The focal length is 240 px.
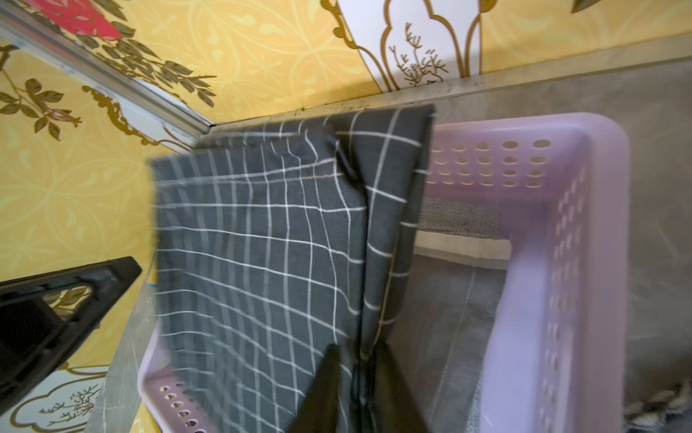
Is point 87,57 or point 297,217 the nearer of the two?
point 297,217

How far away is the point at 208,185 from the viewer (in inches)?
6.25

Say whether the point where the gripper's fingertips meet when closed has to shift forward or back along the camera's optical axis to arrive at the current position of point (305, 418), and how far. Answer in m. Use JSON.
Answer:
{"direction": "back", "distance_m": 0.034}

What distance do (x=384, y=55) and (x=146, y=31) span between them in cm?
33.3

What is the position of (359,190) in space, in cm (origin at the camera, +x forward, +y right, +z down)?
(8.7, 0.4, -0.9)

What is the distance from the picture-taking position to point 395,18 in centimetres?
23.3

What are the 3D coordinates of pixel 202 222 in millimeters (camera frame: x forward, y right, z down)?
(172, -105, 3)

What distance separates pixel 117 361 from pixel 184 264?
0.42m

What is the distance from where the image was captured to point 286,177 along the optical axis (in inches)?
4.67

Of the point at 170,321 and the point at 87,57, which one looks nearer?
the point at 170,321

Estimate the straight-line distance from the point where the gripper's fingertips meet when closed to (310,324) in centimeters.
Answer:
2.9

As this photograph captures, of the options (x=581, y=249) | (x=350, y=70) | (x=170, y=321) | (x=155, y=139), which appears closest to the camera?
(x=581, y=249)

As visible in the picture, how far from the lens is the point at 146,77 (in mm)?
443

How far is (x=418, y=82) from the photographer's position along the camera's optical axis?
0.29 metres

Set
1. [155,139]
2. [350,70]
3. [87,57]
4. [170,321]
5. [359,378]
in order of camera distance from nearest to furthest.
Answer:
[359,378] → [170,321] → [350,70] → [87,57] → [155,139]

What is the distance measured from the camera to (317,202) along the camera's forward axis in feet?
0.34

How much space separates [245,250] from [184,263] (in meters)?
0.08

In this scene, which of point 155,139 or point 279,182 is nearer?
point 279,182

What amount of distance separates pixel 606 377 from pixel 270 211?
0.15 meters

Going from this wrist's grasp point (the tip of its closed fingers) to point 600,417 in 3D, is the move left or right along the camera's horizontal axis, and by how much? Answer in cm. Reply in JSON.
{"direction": "right", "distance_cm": 8.9}

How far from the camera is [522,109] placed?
8.66 inches

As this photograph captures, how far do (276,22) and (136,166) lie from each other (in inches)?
18.08

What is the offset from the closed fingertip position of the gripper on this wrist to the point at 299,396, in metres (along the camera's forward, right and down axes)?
(0.030, -0.027, 0.035)

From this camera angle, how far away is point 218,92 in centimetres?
42.4

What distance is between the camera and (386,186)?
0.08 meters

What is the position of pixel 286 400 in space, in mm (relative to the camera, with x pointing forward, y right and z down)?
(136, -36, 96)

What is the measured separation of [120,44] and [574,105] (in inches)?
23.44
